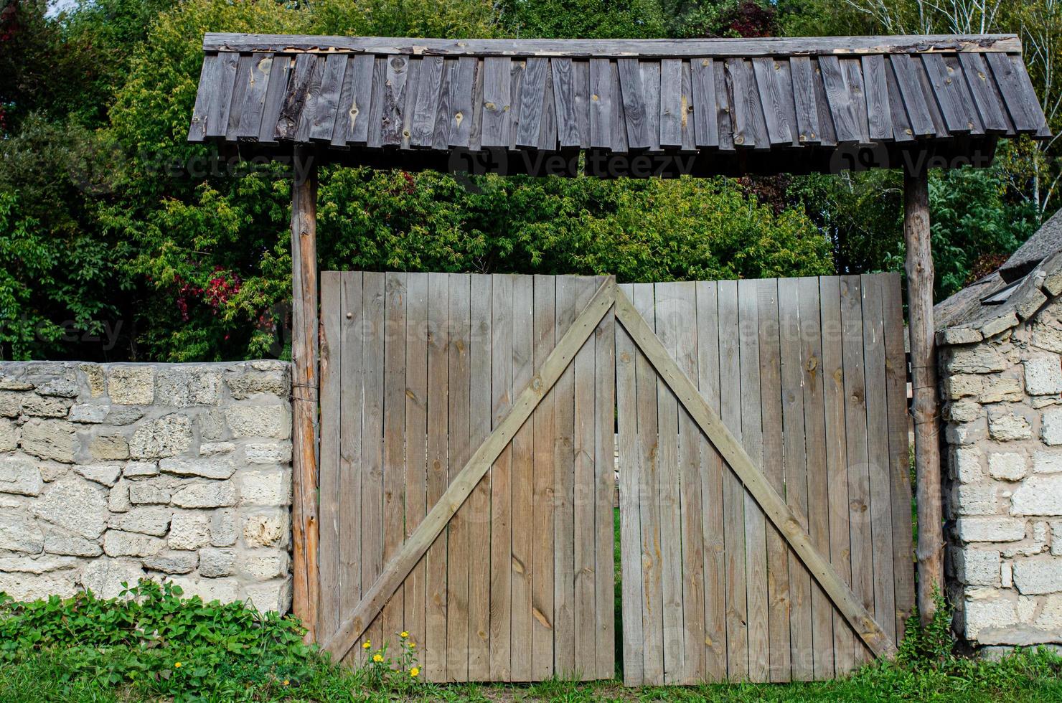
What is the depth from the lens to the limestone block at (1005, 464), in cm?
379.3
